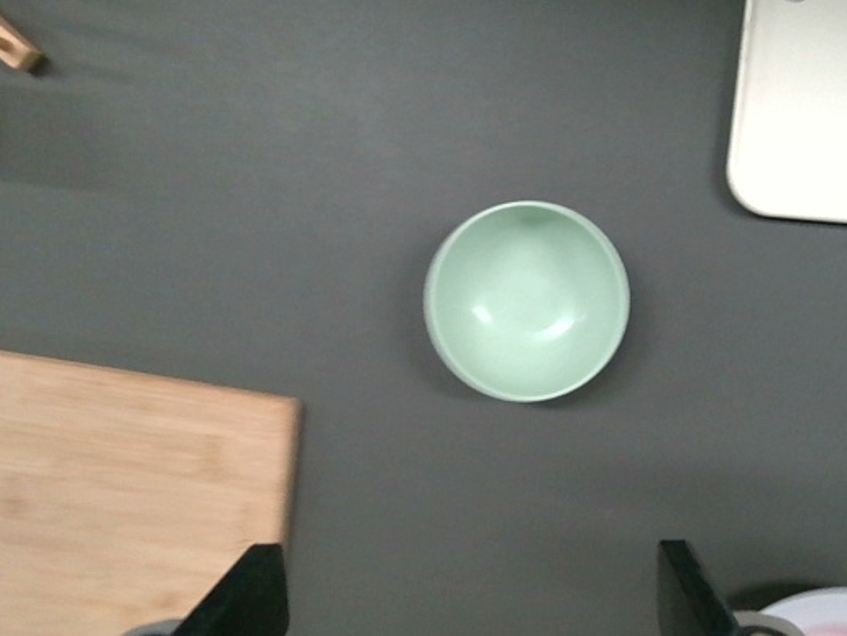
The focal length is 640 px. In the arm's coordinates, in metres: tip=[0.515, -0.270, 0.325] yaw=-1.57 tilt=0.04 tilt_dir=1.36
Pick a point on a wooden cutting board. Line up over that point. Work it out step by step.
Wooden cutting board: pixel (132, 483)
Where the gripper would land: (516, 400)
Error right in the image ≈ -0.304 m
Error up in the image ≈ -0.071 m
Image right, in the arm's axes = (cos(yaw), sin(yaw)) = (cos(-1.57), sin(-1.57)) = (0.001, -1.000)
Image up, in the arm's axes = (-sin(yaw), cos(yaw)) = (1.000, 0.001)
Move = error right × image right + error up × image up = -0.304 × (0.001, -1.000) + (-0.071) × (1.000, 0.001) = (-0.071, 0.304) m
Target = tip + move = (0.515, -0.270) + (-0.071, 0.304) = (0.444, 0.034) m
Distance to move = √((-0.071)² + 0.304²) = 0.312 m
Lined up to begin with (within 0.02 m)? 0.312 ≥ 0.02, so no
